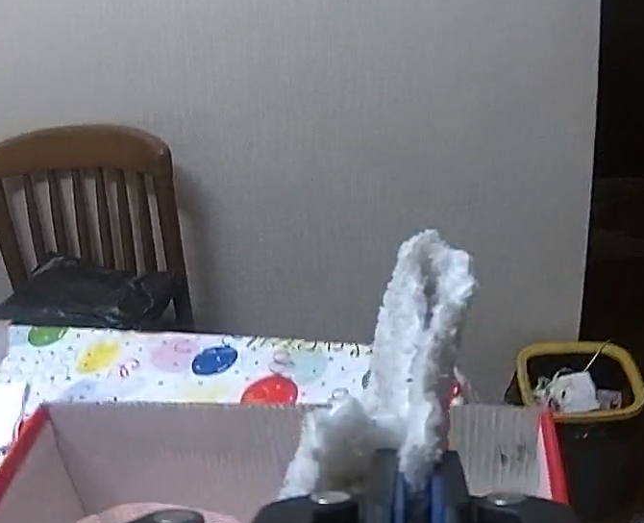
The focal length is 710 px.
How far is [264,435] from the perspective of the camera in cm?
37.0

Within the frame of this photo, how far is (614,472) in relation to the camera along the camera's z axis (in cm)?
122.9

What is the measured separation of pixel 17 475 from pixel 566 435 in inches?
41.89

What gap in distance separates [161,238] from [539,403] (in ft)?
2.457

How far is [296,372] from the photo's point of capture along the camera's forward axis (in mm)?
573

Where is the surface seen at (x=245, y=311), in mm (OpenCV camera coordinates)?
(-154, 98, 1431)

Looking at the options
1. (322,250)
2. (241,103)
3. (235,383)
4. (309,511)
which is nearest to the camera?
(309,511)

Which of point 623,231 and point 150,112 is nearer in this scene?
point 150,112

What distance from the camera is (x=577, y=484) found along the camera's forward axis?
1245 mm

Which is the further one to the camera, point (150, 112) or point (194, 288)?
point (194, 288)

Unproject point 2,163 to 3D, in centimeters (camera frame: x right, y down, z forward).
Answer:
(-62.8, -19.3, 129.7)

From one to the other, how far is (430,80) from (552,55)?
21.5cm

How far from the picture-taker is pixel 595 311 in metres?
1.994

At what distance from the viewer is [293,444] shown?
369 mm

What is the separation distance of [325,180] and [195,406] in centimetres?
95.2

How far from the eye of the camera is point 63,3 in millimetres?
1190

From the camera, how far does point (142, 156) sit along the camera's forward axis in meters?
1.201
